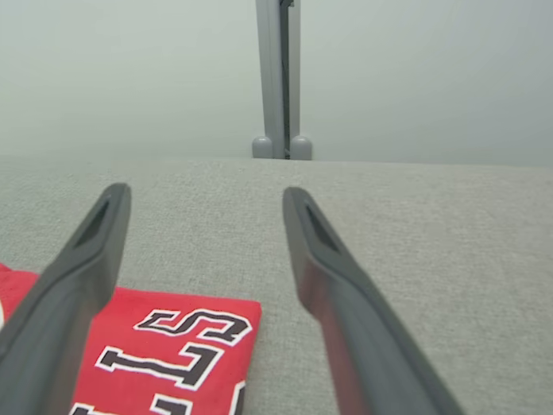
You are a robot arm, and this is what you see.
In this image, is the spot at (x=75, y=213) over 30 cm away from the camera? yep
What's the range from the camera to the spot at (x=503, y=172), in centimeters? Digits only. 41.0
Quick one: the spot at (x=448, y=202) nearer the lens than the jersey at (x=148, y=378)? nope
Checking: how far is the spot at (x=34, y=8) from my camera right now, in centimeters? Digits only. 60.8
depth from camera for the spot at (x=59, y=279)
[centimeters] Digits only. 7.0
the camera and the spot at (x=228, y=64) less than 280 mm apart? nope
